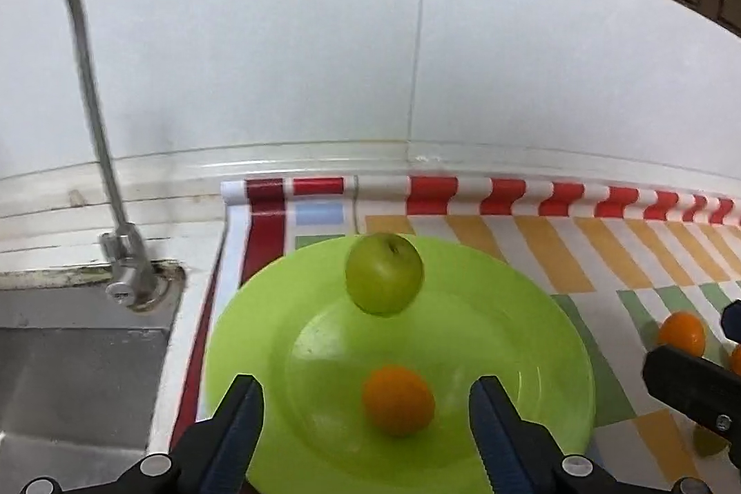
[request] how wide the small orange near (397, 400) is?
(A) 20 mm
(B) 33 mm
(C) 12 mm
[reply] B
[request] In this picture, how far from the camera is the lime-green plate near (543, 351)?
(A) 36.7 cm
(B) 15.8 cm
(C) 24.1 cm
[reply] C
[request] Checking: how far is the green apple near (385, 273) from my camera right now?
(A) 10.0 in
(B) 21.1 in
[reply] A
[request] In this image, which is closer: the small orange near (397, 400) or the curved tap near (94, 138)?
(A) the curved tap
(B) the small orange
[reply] B
